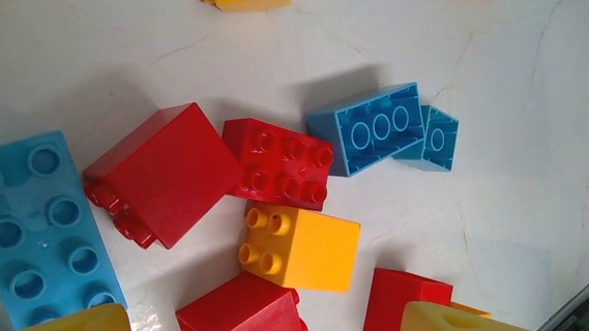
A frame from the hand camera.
<question>If the arm carries something sideways from the long blue lego at pixel (x=20, y=194) to the red lego at pixel (x=159, y=179), which direction does it move across the picture, left or right?
[A] left [B] right</question>
<answer>[B] right</answer>
<question>If the red lego at pixel (x=159, y=179) were pulled directly toward the long blue lego at pixel (x=20, y=194), would it move to the right or left in the image?
[A] right [B] left</question>
<answer>[B] left</answer>
